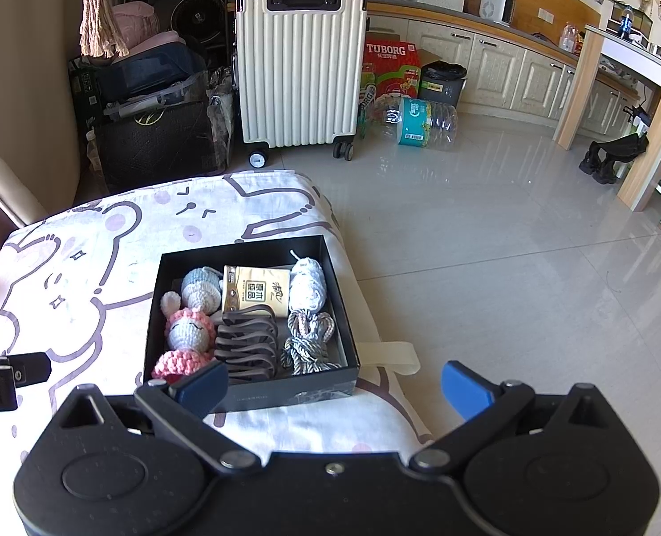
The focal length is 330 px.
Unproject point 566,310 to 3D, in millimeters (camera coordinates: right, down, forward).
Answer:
(560, 95, 638)

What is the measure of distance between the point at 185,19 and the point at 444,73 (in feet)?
3.44

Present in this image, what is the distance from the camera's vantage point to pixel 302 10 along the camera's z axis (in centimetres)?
65.6

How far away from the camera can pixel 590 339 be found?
582mm

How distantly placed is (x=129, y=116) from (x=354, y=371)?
88.0 centimetres

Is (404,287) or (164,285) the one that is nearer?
(164,285)

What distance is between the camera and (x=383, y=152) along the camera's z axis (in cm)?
106.1

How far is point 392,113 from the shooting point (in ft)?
3.48

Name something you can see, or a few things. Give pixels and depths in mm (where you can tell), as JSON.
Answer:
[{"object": "white suitcase", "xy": [300, 63], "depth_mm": 769}, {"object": "tan tissue pack", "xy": [255, 292], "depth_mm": 359}, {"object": "black open box", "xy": [242, 252], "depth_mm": 383}, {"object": "blue-grey crochet doll", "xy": [202, 287], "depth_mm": 349}, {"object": "water jug", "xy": [424, 116]}, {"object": "pink crochet doll", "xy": [188, 330], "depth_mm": 307}]

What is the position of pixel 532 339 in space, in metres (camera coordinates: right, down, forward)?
(0.417, 0.144, 0.582)

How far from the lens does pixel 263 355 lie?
29.8 centimetres

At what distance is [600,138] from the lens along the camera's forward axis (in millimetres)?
1615

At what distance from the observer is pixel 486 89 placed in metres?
1.39

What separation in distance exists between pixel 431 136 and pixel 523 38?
956 millimetres

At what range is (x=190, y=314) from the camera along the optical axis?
0.32 meters

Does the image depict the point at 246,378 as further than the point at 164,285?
No

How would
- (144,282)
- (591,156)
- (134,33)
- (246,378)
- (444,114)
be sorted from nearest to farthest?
1. (246,378)
2. (144,282)
3. (134,33)
4. (444,114)
5. (591,156)

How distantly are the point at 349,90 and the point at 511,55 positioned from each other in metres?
1.12
